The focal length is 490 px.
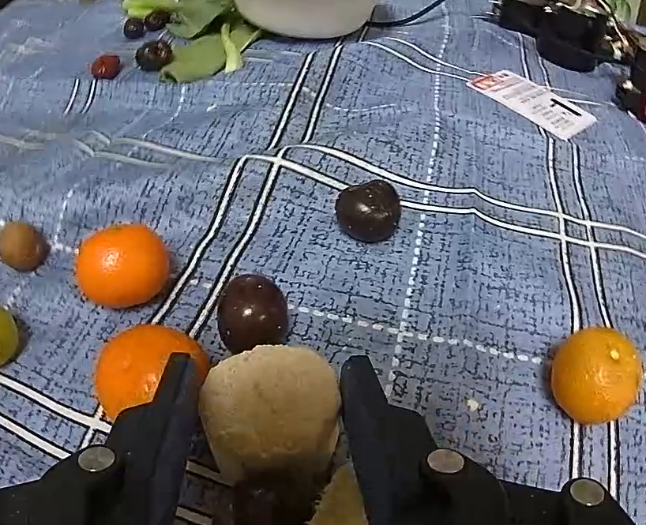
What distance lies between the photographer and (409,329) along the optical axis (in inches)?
6.85

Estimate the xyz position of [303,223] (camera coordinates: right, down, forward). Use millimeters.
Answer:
(-8, -17, 212)

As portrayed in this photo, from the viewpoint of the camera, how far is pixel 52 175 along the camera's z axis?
212 millimetres

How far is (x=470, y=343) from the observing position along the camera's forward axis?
16.8 cm

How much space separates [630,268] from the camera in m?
0.19

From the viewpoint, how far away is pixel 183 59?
32.5cm

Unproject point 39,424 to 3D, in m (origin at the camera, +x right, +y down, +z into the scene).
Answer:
(-0.095, 0.057, 0.139)

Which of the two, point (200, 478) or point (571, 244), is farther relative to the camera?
point (571, 244)

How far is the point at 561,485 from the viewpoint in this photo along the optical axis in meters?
0.13

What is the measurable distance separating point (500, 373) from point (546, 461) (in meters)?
0.04

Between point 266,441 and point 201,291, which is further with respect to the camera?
point 201,291

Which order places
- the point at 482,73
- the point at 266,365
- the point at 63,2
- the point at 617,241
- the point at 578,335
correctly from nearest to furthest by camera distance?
the point at 266,365, the point at 578,335, the point at 617,241, the point at 482,73, the point at 63,2

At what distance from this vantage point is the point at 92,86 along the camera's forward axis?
11.71 inches

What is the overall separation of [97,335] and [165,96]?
17.4 centimetres

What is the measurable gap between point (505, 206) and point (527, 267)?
0.04m

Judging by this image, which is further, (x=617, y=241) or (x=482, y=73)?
(x=482, y=73)

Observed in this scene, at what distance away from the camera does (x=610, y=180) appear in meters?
0.24

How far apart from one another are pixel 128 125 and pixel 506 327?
0.751 ft

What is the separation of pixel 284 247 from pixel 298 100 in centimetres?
11.5

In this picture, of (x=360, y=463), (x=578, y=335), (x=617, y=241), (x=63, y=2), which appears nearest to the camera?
(x=360, y=463)

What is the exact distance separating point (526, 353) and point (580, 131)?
182 millimetres

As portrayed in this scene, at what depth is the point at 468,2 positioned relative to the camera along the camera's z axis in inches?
17.08

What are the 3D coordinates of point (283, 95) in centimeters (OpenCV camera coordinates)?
(-2.2, -9.9, 27.6)
